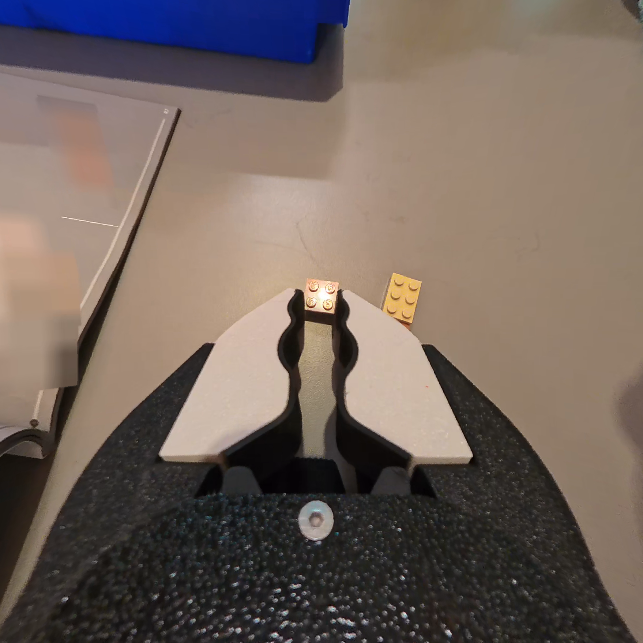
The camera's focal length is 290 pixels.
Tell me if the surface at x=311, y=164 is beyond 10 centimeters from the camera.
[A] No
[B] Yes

[B] Yes

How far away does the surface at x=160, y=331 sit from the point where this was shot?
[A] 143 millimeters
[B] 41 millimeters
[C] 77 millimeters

[A] 143 millimeters

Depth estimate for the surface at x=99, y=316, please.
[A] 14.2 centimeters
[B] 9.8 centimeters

[A] 14.2 centimeters

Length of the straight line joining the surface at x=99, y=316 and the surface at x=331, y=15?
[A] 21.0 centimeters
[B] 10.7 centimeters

[A] 21.0 centimeters

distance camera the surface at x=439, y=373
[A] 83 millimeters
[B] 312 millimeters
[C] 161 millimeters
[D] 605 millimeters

[A] 83 millimeters

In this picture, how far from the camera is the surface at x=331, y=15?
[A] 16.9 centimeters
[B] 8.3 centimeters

[A] 16.9 centimeters

